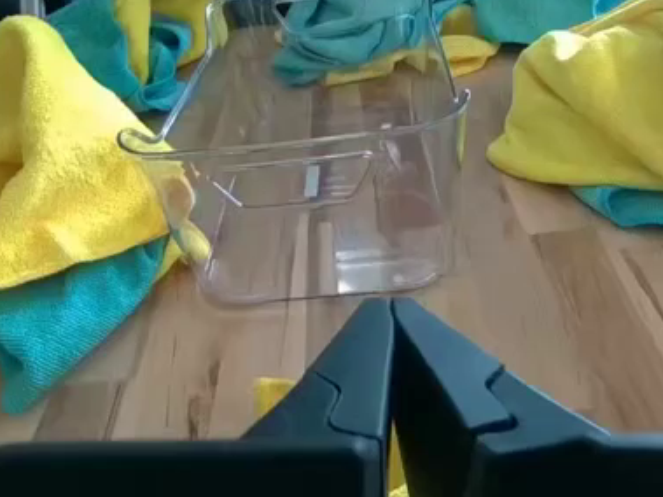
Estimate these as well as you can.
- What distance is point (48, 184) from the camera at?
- Around 12.1 inches.
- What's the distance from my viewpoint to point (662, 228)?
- Around 12.6 inches.
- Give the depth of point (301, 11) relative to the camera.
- Around 21.5 inches.
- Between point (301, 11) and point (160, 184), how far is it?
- Around 13.6 inches.
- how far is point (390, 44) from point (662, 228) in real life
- Around 12.0 inches.
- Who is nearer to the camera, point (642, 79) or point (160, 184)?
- Point (160, 184).
